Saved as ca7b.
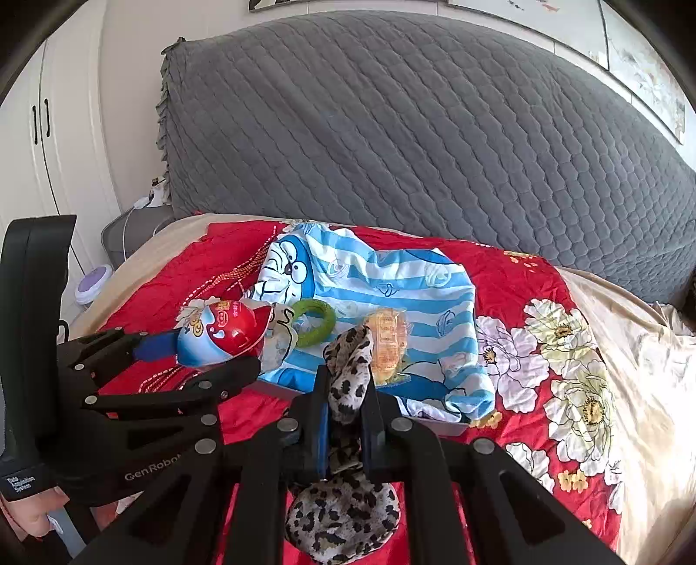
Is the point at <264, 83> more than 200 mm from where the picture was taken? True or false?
True.
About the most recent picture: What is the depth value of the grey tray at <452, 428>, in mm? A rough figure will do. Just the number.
231
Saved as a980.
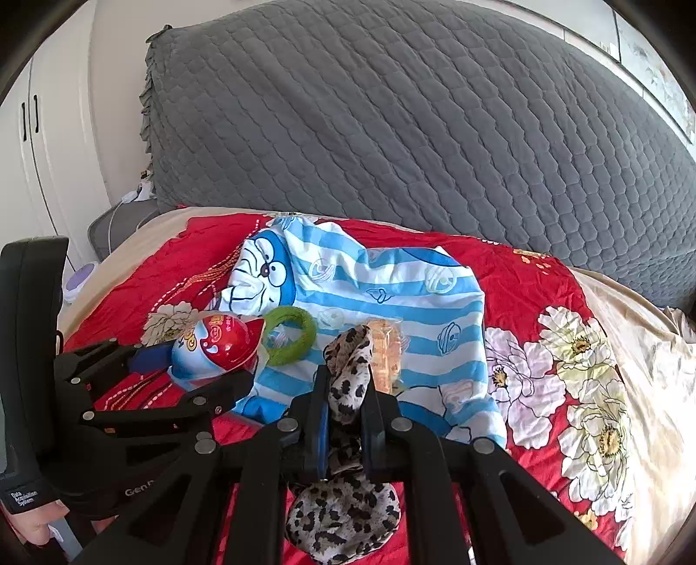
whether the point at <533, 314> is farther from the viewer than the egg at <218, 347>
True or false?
True.
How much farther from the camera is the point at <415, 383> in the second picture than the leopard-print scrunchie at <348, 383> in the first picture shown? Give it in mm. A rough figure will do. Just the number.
166
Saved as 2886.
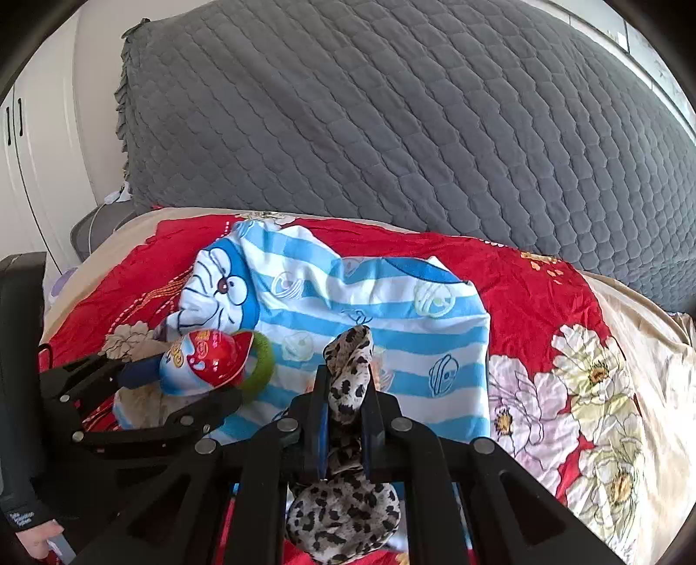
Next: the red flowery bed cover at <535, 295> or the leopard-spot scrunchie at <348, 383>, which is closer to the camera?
leopard-spot scrunchie
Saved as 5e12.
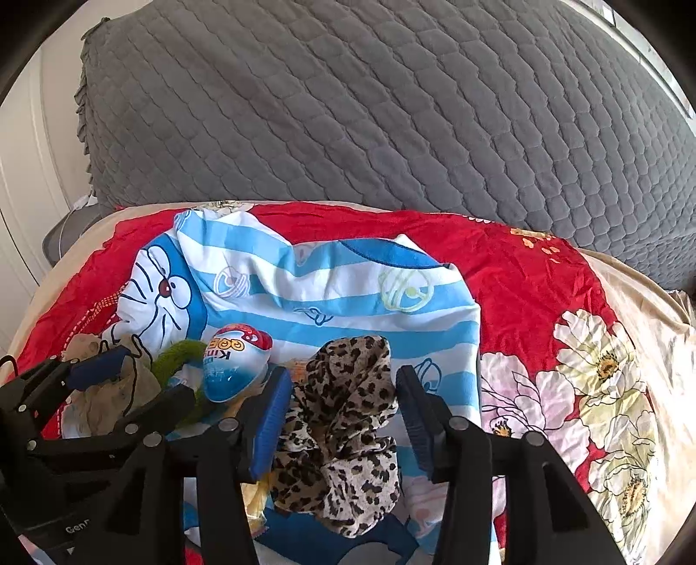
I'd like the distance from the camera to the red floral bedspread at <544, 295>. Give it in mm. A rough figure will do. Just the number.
233
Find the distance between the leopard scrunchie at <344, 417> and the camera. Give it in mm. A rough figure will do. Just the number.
111
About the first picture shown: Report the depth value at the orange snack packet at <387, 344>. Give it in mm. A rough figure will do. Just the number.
273
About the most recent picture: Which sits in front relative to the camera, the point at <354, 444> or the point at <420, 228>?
point at <354, 444>
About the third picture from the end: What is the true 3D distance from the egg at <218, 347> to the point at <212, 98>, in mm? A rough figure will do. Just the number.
632
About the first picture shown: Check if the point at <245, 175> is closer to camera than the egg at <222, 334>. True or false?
False.
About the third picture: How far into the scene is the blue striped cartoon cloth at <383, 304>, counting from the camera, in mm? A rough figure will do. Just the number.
247
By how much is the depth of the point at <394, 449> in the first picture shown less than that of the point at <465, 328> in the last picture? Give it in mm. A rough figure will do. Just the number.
107
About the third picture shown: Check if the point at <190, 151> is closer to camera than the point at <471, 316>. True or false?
False.
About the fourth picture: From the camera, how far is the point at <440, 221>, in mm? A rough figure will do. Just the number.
318
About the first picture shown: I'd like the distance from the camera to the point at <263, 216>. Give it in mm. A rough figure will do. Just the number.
658
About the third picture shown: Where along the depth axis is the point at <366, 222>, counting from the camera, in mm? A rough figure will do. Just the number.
474
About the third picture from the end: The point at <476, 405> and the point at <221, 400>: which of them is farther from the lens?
point at <476, 405>
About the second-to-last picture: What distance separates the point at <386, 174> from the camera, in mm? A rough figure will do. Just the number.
427
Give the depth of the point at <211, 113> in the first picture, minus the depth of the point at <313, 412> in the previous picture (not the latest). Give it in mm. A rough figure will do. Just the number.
427
